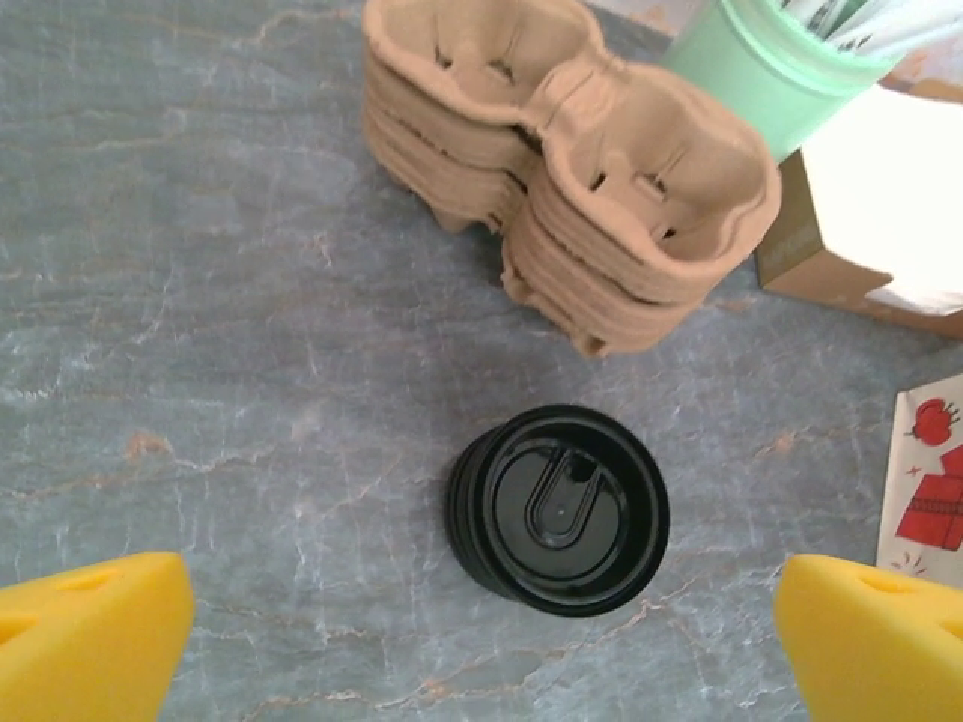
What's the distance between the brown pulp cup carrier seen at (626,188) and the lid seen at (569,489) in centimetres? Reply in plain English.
They're about 15.9 cm apart.

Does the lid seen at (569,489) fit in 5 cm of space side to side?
No.

